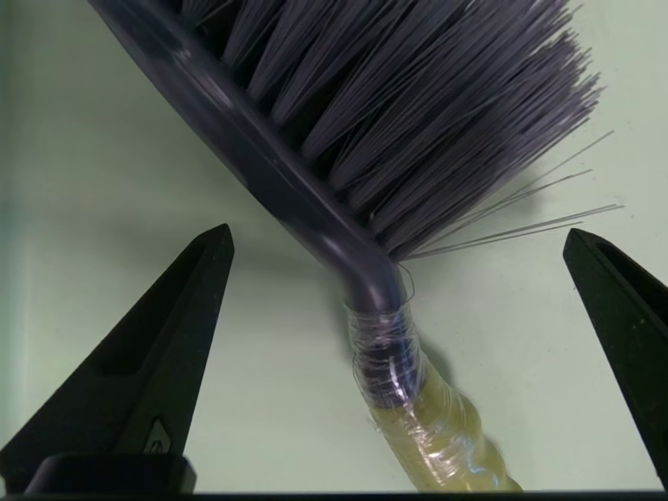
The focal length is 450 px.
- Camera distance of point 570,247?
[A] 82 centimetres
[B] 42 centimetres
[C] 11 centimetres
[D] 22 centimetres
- C
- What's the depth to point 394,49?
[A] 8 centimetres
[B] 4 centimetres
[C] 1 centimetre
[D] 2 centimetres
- A
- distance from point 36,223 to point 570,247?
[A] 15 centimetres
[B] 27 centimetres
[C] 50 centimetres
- A
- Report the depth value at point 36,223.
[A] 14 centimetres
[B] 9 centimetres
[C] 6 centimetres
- A
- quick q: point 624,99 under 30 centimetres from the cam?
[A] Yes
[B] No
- A
